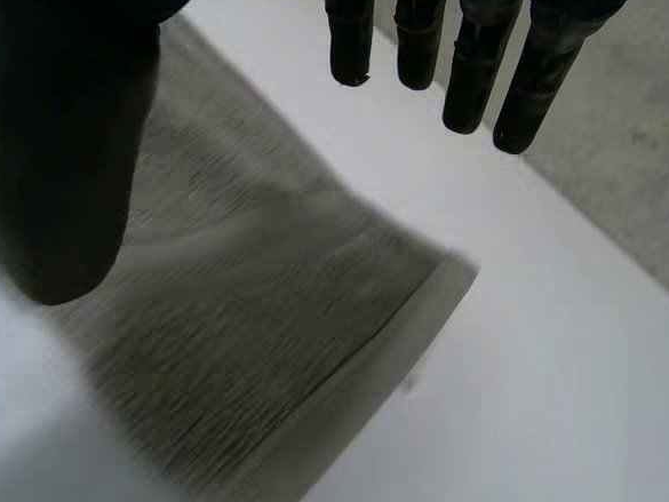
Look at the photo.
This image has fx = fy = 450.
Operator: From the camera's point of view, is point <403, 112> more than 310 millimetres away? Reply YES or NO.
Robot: YES
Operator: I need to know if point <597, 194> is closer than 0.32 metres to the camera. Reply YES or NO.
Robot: NO
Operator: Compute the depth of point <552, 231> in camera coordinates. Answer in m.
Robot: approx. 0.465 metres
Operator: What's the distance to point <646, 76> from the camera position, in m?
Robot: approx. 0.503 metres
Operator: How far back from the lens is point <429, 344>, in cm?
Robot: approx. 25.3 centimetres
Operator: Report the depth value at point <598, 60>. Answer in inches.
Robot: approx. 20.5 inches
